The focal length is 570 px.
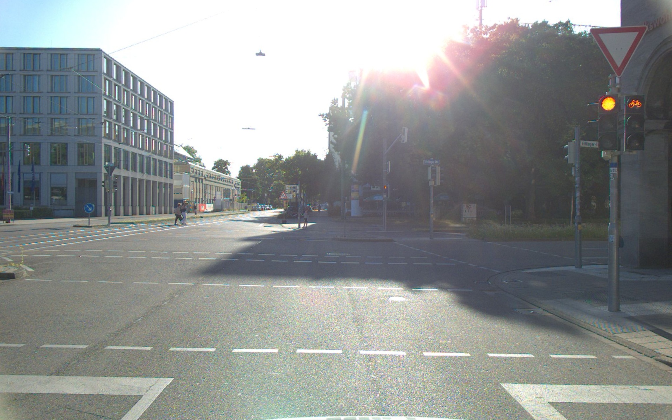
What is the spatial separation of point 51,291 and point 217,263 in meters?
5.63

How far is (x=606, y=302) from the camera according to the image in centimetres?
935

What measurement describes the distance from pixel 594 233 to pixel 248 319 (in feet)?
68.2

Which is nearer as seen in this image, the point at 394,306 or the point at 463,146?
the point at 394,306

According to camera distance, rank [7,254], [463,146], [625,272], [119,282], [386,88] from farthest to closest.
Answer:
1. [386,88]
2. [463,146]
3. [7,254]
4. [625,272]
5. [119,282]

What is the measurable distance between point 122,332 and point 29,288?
4.33 meters

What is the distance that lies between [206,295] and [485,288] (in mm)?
5552

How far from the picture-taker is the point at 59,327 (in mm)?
7146

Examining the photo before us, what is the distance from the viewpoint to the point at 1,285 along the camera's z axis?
10.5m

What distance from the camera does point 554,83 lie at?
150 feet

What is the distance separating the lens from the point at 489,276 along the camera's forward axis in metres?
13.5

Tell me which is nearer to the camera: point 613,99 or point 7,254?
point 613,99

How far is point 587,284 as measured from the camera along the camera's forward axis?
446 inches

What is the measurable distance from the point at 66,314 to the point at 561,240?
20.7 m

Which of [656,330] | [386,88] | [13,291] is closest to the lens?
[656,330]

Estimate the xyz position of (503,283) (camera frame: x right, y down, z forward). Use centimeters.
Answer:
(347, 157, 1216)

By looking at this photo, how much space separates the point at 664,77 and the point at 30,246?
20.8 meters

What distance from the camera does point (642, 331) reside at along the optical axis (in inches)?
288

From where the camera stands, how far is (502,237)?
24.4 metres

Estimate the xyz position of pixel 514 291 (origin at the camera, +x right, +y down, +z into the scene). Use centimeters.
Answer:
(341, 159, 1112)

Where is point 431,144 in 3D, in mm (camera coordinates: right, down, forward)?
(6825, -4480, 42873)

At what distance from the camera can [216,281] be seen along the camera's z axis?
11803mm

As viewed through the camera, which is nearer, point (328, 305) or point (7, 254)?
point (328, 305)
